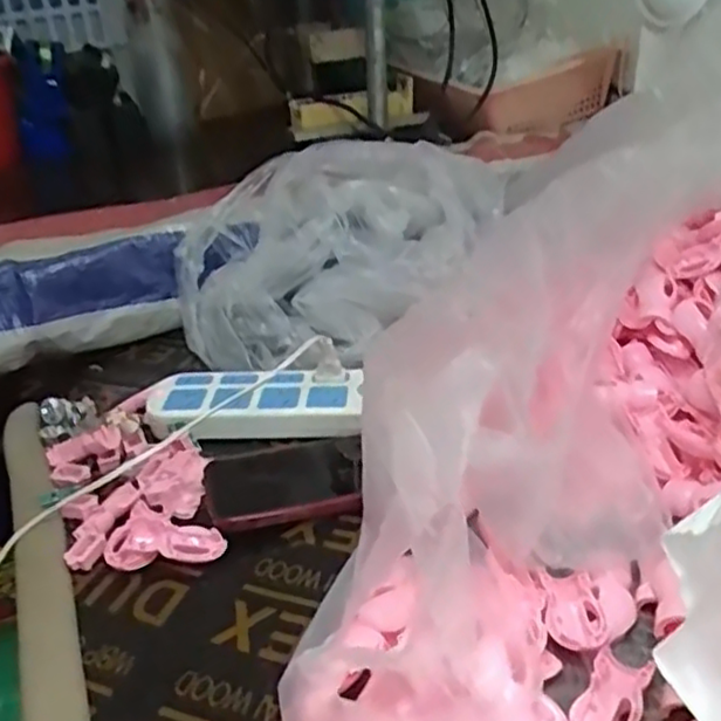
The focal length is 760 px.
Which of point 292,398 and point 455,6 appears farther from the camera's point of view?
point 455,6

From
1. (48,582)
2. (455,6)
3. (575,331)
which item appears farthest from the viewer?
(455,6)

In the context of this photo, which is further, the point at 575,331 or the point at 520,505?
the point at 575,331

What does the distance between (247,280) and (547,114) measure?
59.8 cm

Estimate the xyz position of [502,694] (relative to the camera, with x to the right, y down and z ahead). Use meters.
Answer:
(0.073, 0.171, 0.387)

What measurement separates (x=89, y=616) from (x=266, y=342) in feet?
1.035

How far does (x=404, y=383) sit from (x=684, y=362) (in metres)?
0.316

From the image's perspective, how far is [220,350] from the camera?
731 millimetres

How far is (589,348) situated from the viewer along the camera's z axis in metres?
0.571

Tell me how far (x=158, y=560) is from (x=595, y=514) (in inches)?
11.81

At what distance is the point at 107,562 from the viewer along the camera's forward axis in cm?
51.9

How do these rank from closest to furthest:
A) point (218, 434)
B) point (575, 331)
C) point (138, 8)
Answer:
point (575, 331) < point (218, 434) < point (138, 8)

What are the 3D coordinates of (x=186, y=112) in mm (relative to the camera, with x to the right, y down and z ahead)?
(-326, -464, 1421)

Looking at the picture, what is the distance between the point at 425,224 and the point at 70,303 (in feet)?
1.210

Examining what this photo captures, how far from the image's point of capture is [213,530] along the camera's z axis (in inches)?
21.09

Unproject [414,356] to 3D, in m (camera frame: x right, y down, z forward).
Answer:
(0.034, -0.003, 0.472)

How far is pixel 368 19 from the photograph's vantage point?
96.8 centimetres

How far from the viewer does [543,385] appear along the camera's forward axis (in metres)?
0.563

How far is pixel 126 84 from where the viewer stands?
3.996 ft

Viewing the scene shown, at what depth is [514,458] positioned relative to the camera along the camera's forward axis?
18.13 inches

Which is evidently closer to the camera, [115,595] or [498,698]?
[498,698]

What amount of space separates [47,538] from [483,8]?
901 millimetres

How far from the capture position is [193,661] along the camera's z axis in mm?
460
